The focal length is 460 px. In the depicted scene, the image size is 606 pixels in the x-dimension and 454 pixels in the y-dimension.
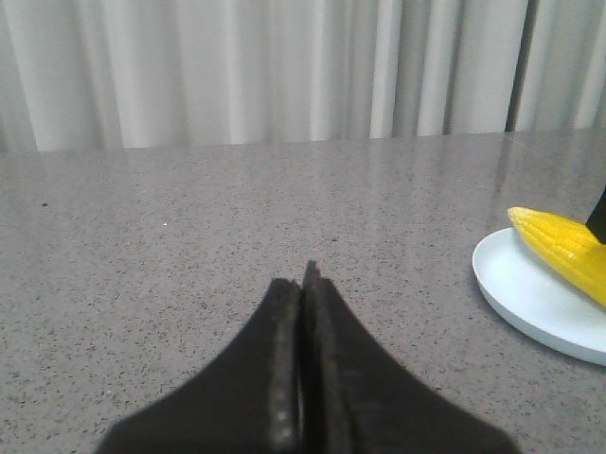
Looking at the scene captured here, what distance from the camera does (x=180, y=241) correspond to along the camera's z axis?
483 millimetres

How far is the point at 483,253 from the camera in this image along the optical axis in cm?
42.6

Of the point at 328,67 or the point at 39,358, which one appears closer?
the point at 39,358

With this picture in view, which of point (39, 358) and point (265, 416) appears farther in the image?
point (39, 358)

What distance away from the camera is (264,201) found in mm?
569

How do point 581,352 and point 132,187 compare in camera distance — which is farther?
point 132,187

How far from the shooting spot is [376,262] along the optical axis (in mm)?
443

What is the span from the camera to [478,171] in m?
0.653

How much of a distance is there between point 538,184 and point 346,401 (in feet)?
2.037

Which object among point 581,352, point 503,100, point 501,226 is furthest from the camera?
point 503,100

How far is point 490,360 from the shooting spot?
328mm

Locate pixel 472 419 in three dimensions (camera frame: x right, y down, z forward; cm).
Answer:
(2.3, 2.9, 6.4)

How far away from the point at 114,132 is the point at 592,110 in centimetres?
82.7

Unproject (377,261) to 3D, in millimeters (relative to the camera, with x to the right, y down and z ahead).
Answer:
(70, 53, 444)

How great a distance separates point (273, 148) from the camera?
0.763 meters

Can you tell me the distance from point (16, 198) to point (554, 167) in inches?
28.43

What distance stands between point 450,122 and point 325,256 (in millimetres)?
500

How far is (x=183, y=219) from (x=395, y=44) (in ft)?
1.466

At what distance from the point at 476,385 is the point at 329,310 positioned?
0.253m

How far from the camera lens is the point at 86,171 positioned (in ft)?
2.186

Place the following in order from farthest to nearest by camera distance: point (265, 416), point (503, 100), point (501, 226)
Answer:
point (503, 100), point (501, 226), point (265, 416)

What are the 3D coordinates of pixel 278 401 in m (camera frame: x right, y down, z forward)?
(-0.004, 0.028, 0.067)

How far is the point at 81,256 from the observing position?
46.0 centimetres
